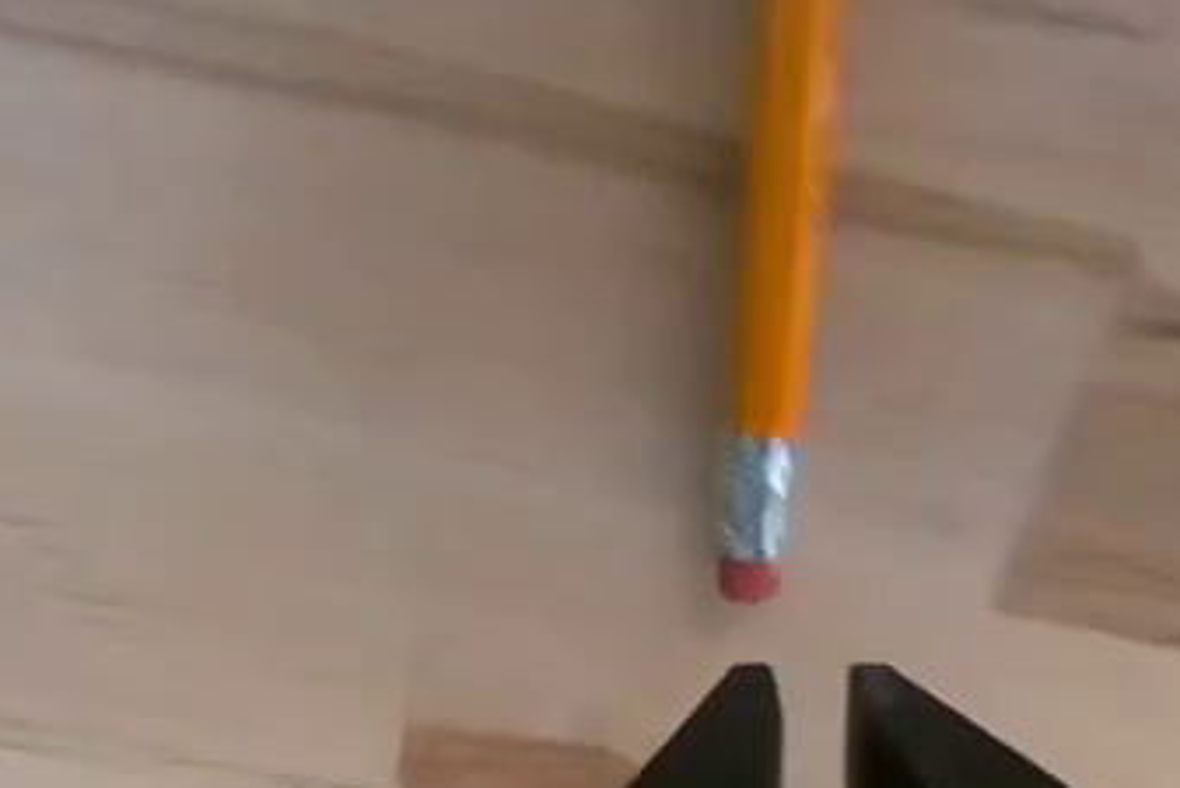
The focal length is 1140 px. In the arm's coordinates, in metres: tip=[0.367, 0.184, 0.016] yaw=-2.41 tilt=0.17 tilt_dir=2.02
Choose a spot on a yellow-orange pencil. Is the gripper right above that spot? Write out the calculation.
Yellow-orange pencil: pixel (754, 474)
Spot straight below the gripper: (822, 579)
Gap right in the picture ≈ -0.008 m
Gap up in the picture ≈ 0.014 m
Picture right, in the arm's axes = (cos(yaw), sin(yaw)) = (cos(-2.41), sin(-2.41)) = (-0.744, -0.668)
Picture up, in the arm's axes = (-sin(yaw), cos(yaw)) = (0.668, -0.744)
Move = gap right × picture right + gap up × picture up = -0.008 × (-0.744, -0.668) + 0.014 × (0.668, -0.744) = (0.015, -0.005) m
New position = tip + move = (0.367, 0.184) + (0.015, -0.005) = (0.382, 0.179) m
Distance to move = √(0.015² + (-0.005)²) = 0.016 m
Lined up (within 0.02 m)? 0.016 < 0.02, so yes
